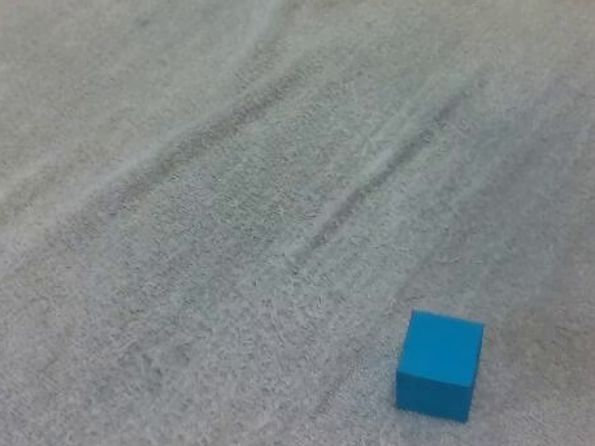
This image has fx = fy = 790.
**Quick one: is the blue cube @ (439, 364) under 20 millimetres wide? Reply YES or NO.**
NO.

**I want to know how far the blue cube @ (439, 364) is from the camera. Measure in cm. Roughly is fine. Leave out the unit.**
31

